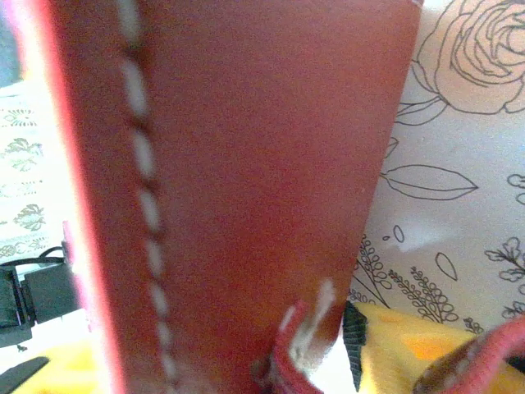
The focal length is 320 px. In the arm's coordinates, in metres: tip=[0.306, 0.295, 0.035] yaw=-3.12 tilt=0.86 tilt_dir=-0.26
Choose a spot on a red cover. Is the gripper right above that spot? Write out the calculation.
Red cover: at (272, 94)
Going straight down, the gripper lands at: (319, 290)
Gap right in the picture ≈ 0.028 m (measured parallel to the ground, though from here the point appears left of the landing spot)
Gap up in the picture ≈ 0.059 m
Picture right, in the arm's axes = (cos(yaw), sin(yaw)) = (cos(-3.12), sin(-3.12)) = (-1.000, -0.022)
Picture up, in the arm's axes = (-sin(yaw), cos(yaw)) = (0.022, -1.000)
Move = gap right × picture right + gap up × picture up = 0.028 × (-1.000, -0.022) + 0.059 × (0.022, -1.000) = (-0.027, -0.060) m
Goal = tip + move = (0.306, 0.295) + (-0.027, -0.060) = (0.279, 0.235) m
Distance to move = √((-0.027)² + (-0.060)²) = 0.066 m
Lined up (within 0.02 m)? 0.066 ≥ 0.02, so no
